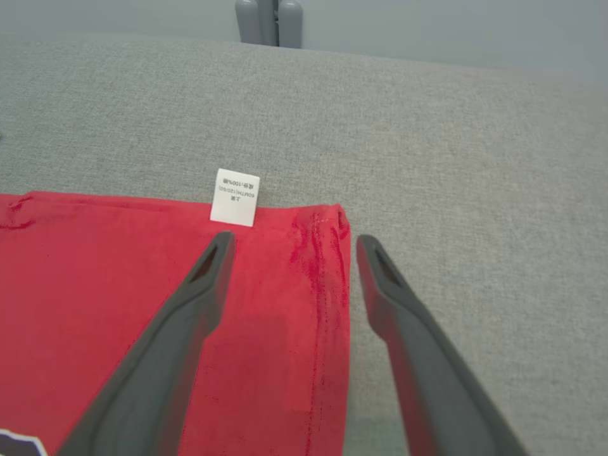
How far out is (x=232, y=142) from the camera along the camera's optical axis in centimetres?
21.7

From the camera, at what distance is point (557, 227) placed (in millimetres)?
198

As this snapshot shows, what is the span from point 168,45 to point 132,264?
8.23 inches

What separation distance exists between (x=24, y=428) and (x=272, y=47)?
310 mm

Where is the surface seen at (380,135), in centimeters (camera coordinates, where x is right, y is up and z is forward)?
(5.5, 6.7, 22.3)

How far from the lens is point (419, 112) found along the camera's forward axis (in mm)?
235

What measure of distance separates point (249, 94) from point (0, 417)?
9.81 inches

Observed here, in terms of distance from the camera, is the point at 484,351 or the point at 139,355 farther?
the point at 484,351

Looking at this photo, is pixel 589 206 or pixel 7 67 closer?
pixel 589 206

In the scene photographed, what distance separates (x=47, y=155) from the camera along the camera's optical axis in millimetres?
211

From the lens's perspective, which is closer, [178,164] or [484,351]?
[484,351]

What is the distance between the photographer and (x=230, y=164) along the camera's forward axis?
0.209 meters

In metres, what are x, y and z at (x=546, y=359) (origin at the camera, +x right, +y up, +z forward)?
(0.133, -0.072, 0.167)

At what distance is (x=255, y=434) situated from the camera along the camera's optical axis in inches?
5.74

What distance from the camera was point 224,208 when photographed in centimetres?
18.4

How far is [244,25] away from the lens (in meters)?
0.504
